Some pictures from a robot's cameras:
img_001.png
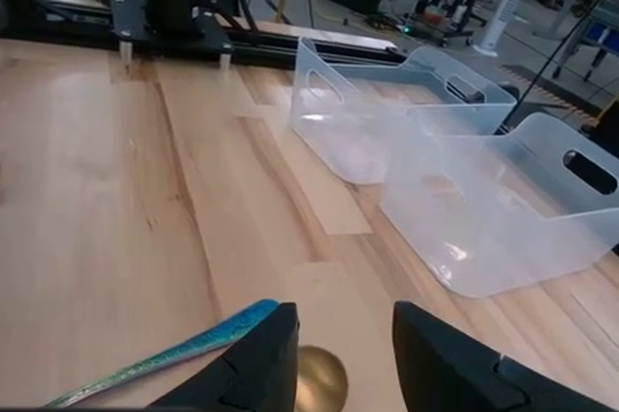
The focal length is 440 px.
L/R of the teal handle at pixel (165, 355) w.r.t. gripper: left
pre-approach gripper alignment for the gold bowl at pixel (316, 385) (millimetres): left: 8 and down: 87
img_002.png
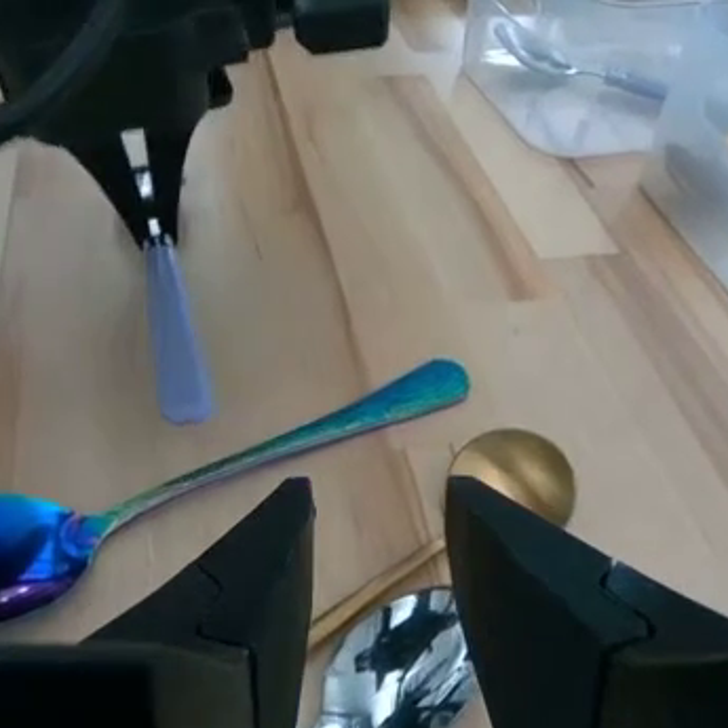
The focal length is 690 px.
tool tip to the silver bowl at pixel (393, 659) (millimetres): 91
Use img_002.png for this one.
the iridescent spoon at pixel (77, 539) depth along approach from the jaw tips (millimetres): 74
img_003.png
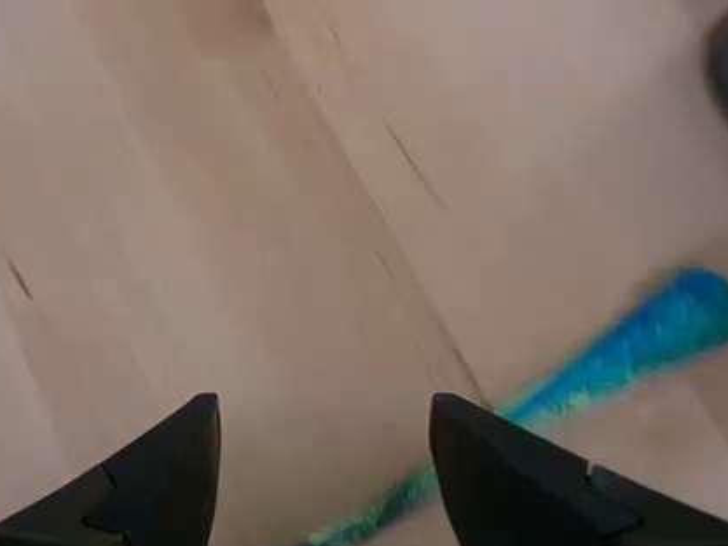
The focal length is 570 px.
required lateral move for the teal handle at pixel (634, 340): right
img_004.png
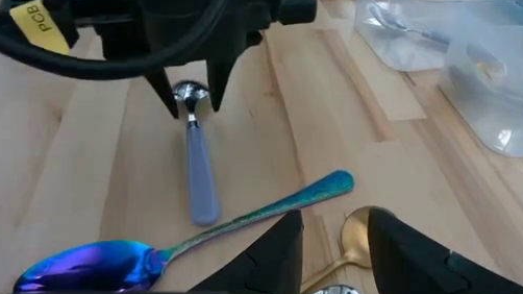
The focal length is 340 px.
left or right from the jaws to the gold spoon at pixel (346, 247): right
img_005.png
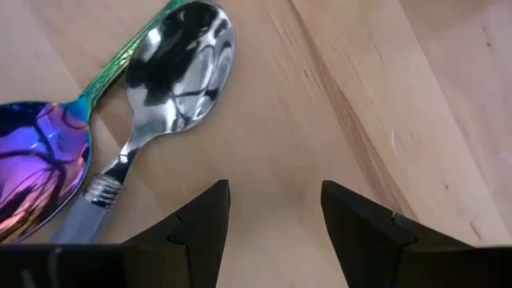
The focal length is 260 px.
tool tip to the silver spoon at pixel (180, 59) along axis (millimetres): 12
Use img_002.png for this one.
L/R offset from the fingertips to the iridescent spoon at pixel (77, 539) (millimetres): left: 83
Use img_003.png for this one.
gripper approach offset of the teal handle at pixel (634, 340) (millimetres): 35
